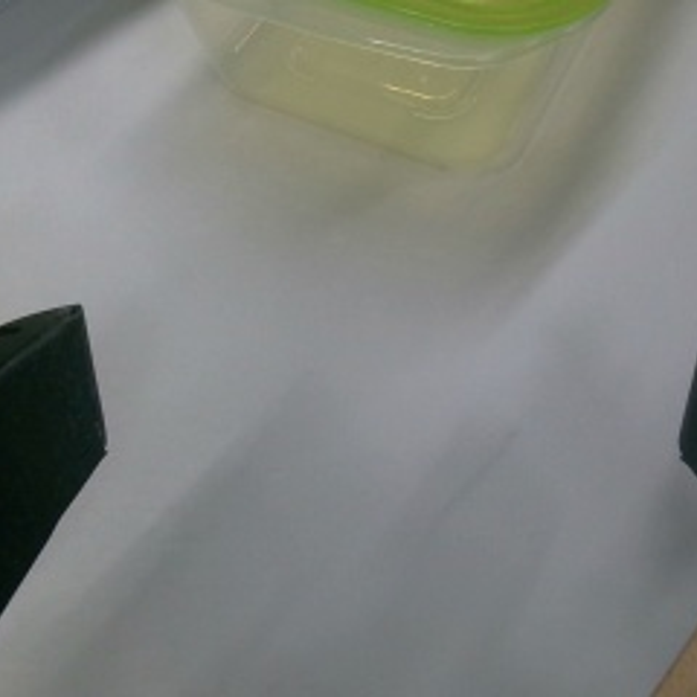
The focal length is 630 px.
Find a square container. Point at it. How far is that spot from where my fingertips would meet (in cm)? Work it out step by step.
Where the fingertips would meet: pixel (405, 360), depth ≈ 11.2 cm
Square container: pixel (416, 74), depth ≈ 17.3 cm
Forward = object depth − fingertip depth = 17.3 − 11.2 = 6.1 cm
Right of the fingertips ≈ 0.9 cm
Down from the fingertips ≈ -7.8 cm
Total distance = √(forward² + right² + down²) = √(6.1² + 0.9² + (-7.8)²) = 9.9 cm
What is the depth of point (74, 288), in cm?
14.9
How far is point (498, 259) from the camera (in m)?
0.146
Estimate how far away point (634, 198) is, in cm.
15.1
